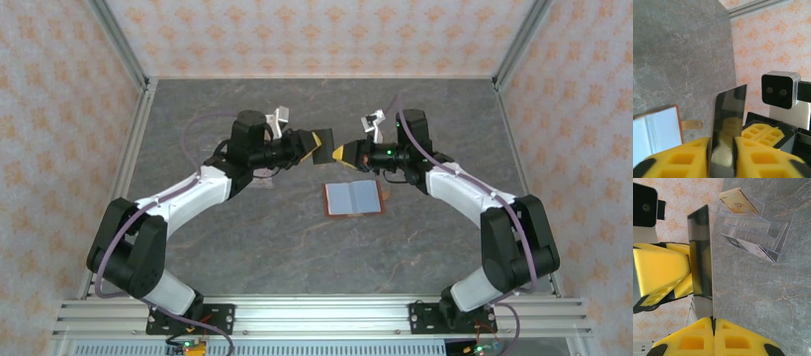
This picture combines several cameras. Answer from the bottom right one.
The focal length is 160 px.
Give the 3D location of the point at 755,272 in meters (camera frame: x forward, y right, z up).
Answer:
(0.368, 0.076, -0.013)

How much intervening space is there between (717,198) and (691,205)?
0.126m

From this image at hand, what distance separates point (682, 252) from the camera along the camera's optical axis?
0.454 feet

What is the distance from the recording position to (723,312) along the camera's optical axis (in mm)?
482

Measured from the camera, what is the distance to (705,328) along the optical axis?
0.250 feet

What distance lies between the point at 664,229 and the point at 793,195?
0.527 m

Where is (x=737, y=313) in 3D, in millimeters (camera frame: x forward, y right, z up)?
(412, 40, -121)

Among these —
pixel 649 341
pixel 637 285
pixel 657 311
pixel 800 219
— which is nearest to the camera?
pixel 637 285

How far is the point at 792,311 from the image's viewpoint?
0.265 meters

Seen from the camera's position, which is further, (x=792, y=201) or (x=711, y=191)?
(x=711, y=191)

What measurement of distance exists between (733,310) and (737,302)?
0.029 metres

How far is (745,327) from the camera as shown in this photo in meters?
0.373

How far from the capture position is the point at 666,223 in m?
0.657

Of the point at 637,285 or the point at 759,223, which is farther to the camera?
the point at 759,223

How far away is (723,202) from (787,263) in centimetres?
17.6

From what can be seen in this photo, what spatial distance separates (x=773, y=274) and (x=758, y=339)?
0.265 meters

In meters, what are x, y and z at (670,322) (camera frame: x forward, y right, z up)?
(0.784, -0.263, -0.283)

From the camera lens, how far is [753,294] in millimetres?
362

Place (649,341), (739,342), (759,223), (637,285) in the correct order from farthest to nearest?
(649,341) → (759,223) → (637,285) → (739,342)

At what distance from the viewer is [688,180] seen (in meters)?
0.643

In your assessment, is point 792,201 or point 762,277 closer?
point 792,201

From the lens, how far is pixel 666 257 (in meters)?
0.107

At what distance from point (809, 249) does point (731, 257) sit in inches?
10.10
